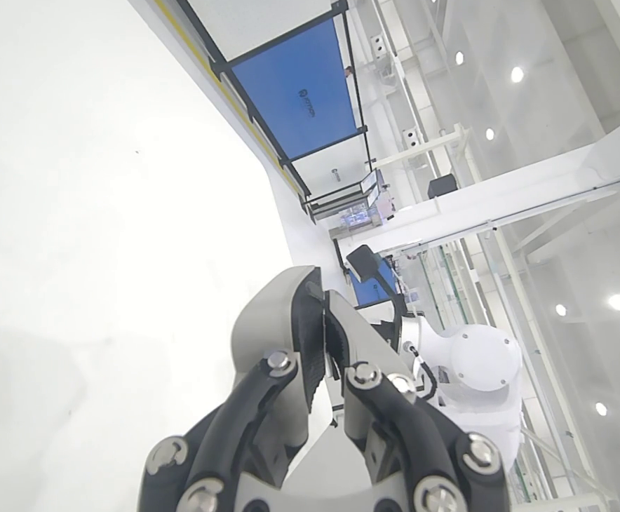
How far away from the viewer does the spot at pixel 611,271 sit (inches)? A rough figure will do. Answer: It's roughly 136 inches from the lens.
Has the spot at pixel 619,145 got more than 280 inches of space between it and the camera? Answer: No
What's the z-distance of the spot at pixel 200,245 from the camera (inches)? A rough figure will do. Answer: 15 inches, roughly.
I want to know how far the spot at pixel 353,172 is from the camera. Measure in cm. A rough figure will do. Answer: About 366 centimetres from the camera.
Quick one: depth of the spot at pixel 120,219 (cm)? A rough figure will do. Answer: It's roughly 27 centimetres from the lens.
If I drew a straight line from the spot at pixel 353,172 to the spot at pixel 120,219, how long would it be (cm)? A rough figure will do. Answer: About 357 centimetres apart.
